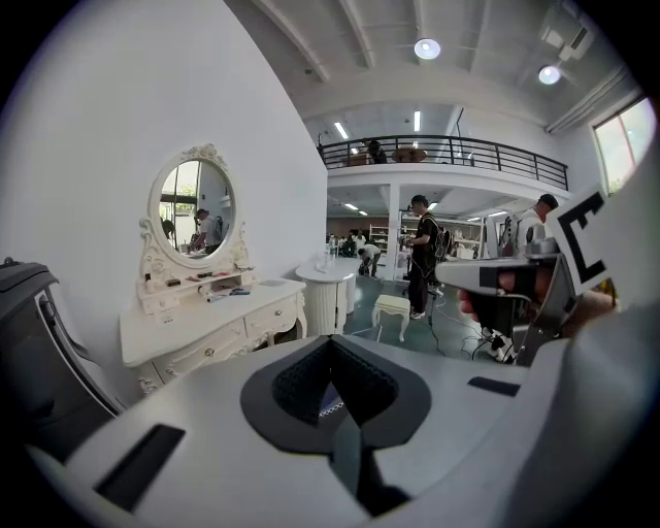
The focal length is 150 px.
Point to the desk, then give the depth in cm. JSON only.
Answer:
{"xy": [212, 326], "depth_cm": 47.2}

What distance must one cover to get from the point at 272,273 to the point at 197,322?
0.834 m

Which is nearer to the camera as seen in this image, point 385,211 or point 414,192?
point 414,192

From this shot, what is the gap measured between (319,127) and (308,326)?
5.696m

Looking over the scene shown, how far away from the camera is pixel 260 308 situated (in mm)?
695

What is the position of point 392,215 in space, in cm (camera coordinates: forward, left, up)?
(336.6, -147.8, 110.6)

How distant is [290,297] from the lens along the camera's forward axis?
2.870 feet

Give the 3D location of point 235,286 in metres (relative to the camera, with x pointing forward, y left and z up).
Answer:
(0.865, 0.568, -0.144)

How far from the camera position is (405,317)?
142.3cm

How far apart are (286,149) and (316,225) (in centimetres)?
95.0

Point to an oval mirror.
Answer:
(194,206)

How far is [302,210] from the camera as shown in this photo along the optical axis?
162.9cm

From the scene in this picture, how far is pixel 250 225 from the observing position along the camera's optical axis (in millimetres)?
1020

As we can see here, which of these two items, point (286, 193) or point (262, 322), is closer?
point (262, 322)

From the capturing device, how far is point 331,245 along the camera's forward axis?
1.855m

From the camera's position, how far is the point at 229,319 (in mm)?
541

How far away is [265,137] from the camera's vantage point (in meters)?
0.988

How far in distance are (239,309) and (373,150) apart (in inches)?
175.80

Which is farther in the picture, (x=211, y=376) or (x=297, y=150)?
(x=297, y=150)
